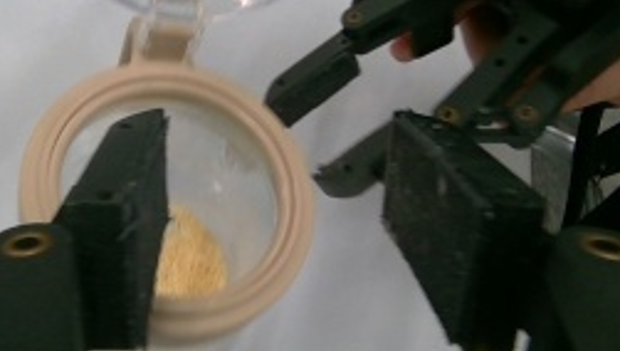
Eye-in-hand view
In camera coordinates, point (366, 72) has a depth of 33cm.
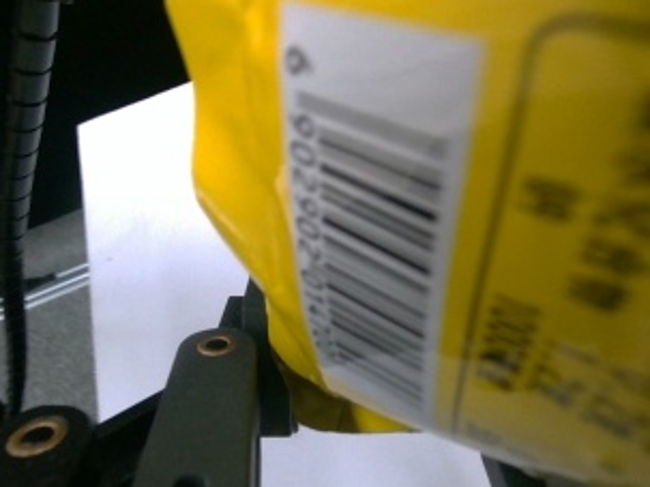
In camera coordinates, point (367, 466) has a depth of 17cm.
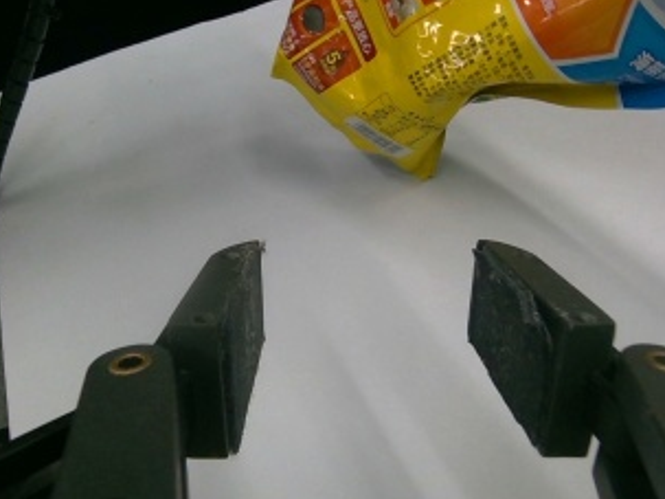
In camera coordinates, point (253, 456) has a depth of 17cm.
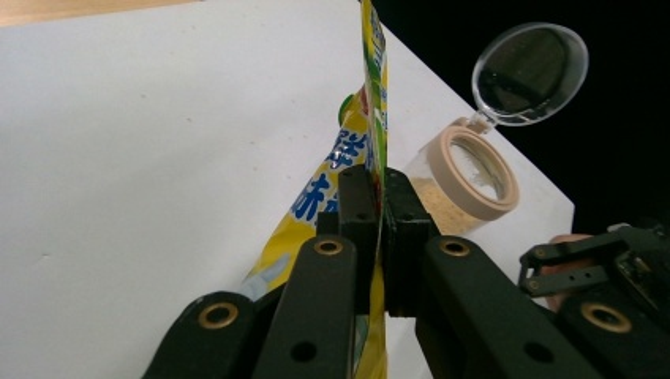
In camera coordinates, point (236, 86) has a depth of 32cm.
